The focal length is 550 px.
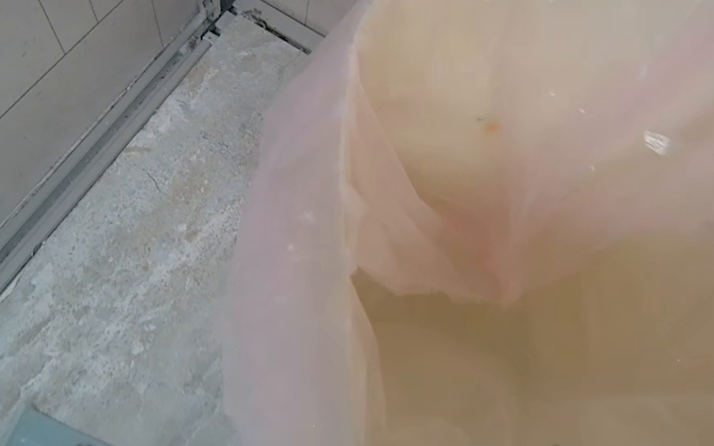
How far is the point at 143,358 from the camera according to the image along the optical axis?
1.263 ft

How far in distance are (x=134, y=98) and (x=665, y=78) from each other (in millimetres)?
404

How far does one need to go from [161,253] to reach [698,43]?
0.35 meters

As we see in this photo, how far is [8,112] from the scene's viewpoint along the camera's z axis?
14.98 inches

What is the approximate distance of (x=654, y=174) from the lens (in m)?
0.27

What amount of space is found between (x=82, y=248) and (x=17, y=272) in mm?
46

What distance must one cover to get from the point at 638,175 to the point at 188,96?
345mm

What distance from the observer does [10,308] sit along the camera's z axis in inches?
14.91

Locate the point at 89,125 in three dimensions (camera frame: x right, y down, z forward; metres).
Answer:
(-0.242, -0.083, 0.473)

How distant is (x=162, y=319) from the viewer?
0.40 m

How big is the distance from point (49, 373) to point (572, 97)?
362 millimetres

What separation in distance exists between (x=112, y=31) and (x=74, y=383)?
0.26 metres

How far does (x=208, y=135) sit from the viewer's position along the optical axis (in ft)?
1.47

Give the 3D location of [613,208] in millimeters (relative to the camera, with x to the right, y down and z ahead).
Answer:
(133, -9, 298)

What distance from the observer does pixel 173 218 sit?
0.42m

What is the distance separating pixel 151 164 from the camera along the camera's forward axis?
43.2 centimetres

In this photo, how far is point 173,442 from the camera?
371 mm

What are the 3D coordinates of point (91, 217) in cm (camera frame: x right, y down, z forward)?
(-20.5, -0.5, 41.0)
